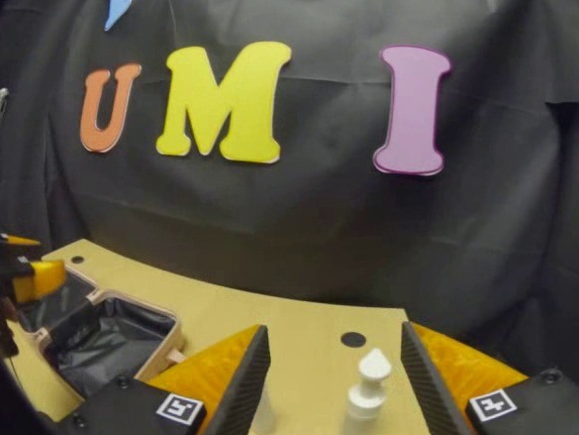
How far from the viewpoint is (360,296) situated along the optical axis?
833 millimetres

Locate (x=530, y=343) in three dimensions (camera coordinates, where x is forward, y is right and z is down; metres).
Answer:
(0.686, 0.690, 0.428)

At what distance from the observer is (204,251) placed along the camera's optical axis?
0.90 m

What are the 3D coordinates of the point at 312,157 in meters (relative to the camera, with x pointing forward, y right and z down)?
(0.756, 0.053, -0.163)

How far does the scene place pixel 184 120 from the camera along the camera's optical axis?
0.82 meters

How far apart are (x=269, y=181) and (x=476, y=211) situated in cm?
52.7

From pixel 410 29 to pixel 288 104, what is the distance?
14.79 inches

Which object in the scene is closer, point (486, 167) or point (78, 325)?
point (78, 325)

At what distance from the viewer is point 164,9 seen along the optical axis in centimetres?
78.7

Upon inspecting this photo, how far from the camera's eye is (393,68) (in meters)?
0.66

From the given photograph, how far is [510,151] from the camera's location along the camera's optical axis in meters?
0.67

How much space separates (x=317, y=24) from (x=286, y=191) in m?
0.49

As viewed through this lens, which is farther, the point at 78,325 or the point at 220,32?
the point at 220,32

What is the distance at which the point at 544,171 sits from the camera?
65.1 centimetres

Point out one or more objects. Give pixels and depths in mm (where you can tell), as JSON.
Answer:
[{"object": "upright pump bottle", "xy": [363, 400], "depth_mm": 315}, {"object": "tube", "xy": [264, 413]}]

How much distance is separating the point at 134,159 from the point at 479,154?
0.98 metres

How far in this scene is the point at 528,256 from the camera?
717 millimetres

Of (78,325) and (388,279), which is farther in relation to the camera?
(388,279)
